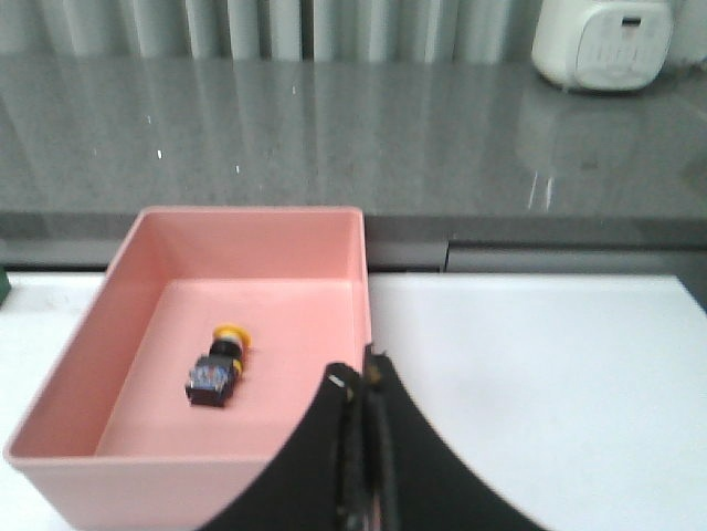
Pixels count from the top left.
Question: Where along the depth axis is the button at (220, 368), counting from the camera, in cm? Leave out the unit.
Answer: 49.5

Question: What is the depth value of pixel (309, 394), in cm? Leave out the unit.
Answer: 51.5

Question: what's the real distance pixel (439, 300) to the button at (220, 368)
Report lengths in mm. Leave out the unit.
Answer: 264

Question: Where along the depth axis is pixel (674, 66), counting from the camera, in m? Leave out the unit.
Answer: 1.086

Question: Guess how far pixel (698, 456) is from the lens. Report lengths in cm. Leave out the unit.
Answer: 46.8

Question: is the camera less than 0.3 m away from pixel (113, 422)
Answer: No

